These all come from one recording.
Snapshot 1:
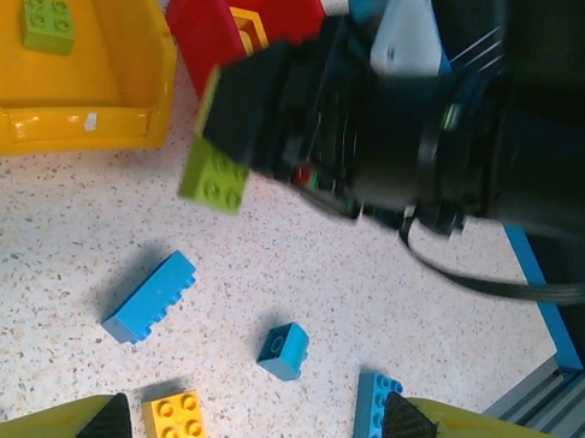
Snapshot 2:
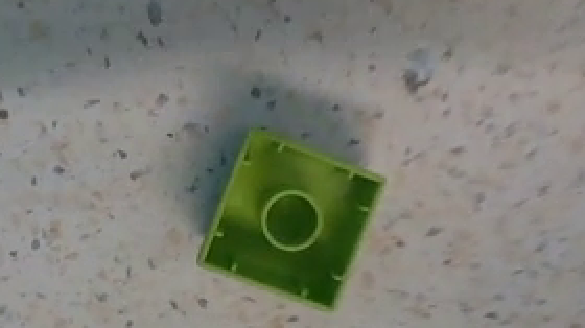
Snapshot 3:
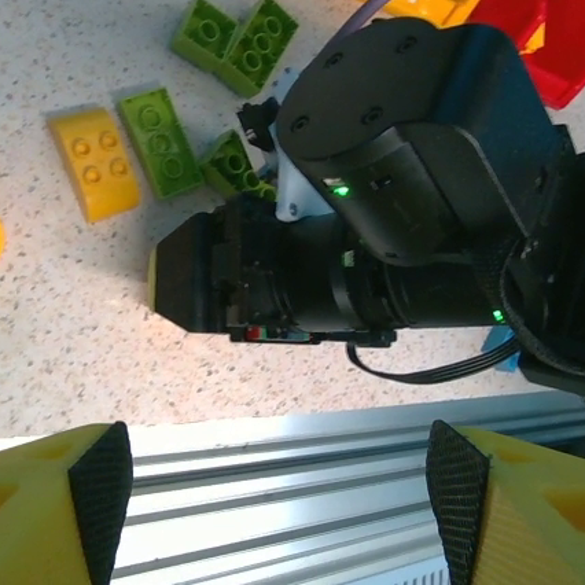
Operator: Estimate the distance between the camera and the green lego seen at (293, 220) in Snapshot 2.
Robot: 17.6 cm
